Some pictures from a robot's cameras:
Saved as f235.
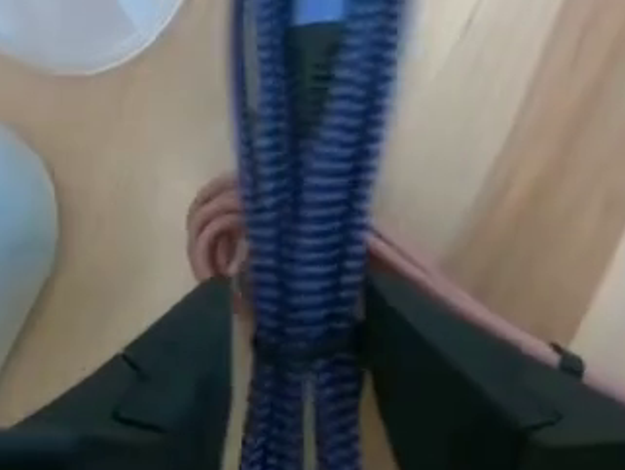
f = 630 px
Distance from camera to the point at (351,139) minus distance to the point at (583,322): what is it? Depth difference is -2.5 centimetres.
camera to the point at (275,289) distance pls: Somewhere near 10.0 centimetres.
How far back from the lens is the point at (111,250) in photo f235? About 12.7 centimetres.
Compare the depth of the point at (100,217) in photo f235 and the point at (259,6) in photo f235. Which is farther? That would be the point at (100,217) in photo f235.
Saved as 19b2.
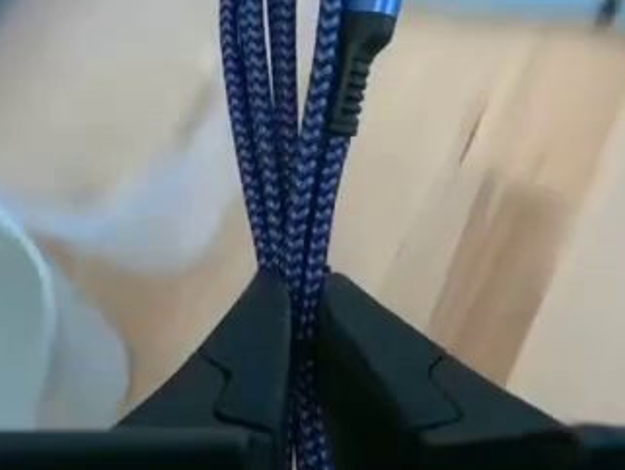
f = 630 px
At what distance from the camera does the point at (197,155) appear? The depth is 21.8 centimetres.
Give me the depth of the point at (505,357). About 19.6 centimetres from the camera.
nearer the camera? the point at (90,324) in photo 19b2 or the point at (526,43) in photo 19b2 The nearer one is the point at (90,324) in photo 19b2.
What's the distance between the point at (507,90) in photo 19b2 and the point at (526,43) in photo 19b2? Roughly 2.1 centimetres in a straight line.
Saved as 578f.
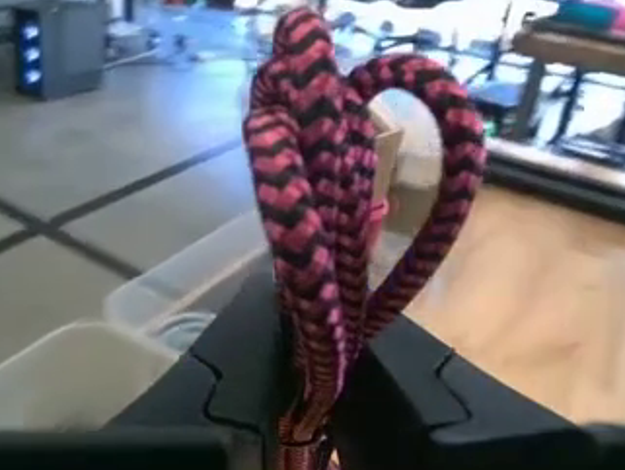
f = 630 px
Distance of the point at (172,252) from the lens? Estimated at 217.6 centimetres.
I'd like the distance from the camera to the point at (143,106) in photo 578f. Looks like 354.7 centimetres.
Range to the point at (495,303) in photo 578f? I'd estimate 54.7 centimetres.
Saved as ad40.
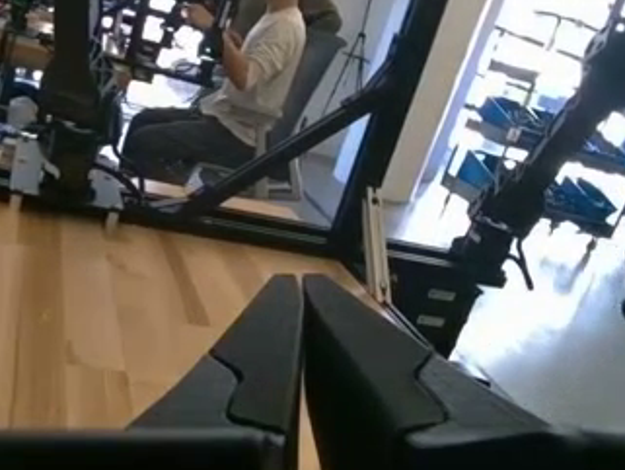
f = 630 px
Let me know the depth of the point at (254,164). Roughly 76.7 centimetres.
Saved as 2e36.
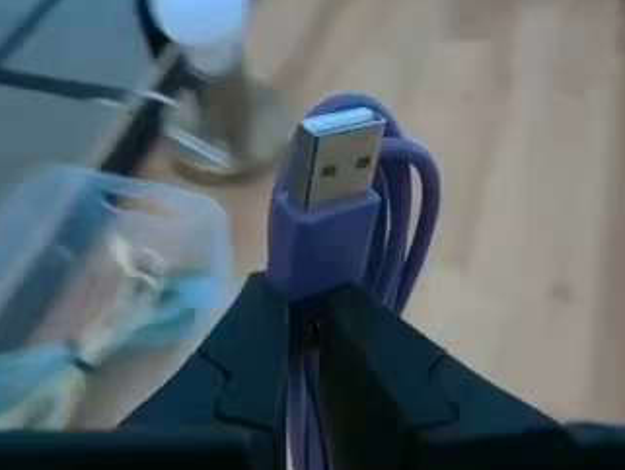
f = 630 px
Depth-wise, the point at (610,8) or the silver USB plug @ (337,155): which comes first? Should be the silver USB plug @ (337,155).
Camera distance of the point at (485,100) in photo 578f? The point at (485,100) in photo 578f sits about 248.5 centimetres away.
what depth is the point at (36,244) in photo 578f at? About 209.6 centimetres from the camera.
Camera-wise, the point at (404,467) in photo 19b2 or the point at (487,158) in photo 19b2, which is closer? It's the point at (404,467) in photo 19b2.
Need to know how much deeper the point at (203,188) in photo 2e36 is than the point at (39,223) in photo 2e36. Depth difference is 7.6 centimetres.
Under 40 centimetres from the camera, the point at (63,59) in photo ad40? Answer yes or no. no
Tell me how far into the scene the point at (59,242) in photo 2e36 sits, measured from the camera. I'd estimate 39.6 centimetres.
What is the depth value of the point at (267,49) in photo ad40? That's 230.1 centimetres.
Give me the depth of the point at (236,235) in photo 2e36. That's 42.8 centimetres.
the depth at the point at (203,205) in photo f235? I'd estimate 12.5 centimetres.
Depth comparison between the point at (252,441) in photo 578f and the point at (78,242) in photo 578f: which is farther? Looks like the point at (78,242) in photo 578f.
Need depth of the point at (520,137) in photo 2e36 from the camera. Its depth is about 45.1 centimetres.
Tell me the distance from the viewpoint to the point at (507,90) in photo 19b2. Roughly 22.3 centimetres from the viewpoint.
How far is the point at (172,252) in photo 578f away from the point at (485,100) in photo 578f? My estimate is 132.9 centimetres.
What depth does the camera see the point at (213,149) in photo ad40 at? Roughly 238.3 centimetres from the viewpoint.
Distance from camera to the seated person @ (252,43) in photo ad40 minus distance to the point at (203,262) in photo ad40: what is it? Something like 161.8 centimetres.
